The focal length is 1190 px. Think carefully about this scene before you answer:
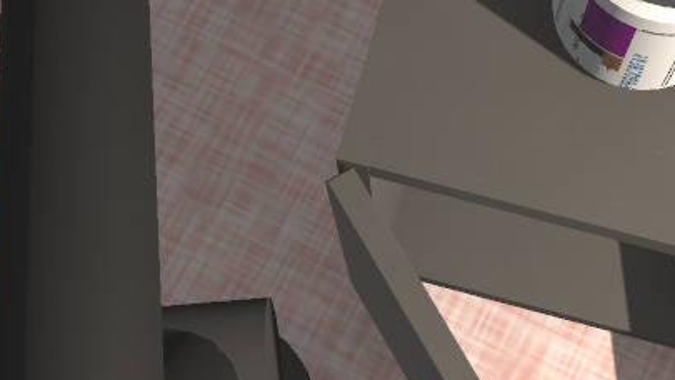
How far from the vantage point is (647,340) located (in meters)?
0.705

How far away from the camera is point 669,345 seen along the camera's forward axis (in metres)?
0.701

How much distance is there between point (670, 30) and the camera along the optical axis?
45.8cm

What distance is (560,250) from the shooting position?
2.330 ft

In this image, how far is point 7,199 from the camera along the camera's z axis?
0.406 meters

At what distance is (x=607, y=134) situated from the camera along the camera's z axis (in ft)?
1.709

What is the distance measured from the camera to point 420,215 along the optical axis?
2.368ft
